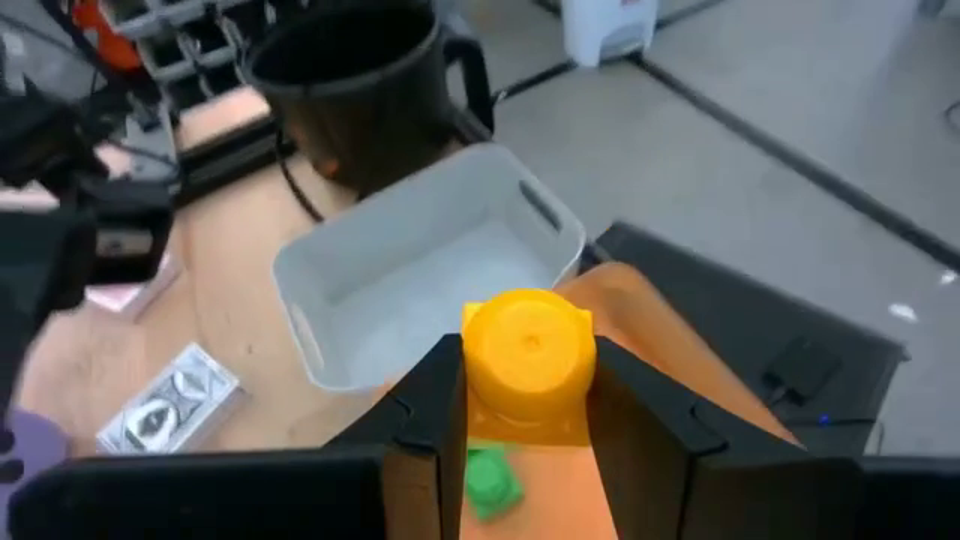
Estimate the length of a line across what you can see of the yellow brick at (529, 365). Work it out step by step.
True size ≈ 3.0 cm
Edges: (529, 290), (529, 444)
Size in pixels = 444 − 290 = 154 px
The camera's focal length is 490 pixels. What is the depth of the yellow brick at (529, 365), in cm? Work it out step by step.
Depth = focal length × true size ÷ size in pixels = 490 × 3.0 ÷ 154 = 9.5 cm
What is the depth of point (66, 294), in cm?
18.7
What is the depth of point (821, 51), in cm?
179.2
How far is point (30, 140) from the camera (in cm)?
41.2
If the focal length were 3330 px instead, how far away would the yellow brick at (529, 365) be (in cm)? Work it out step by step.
Depth = focal length × true size ÷ size in pixels = 3330 × 3.0 ÷ 154 = 64.9 cm
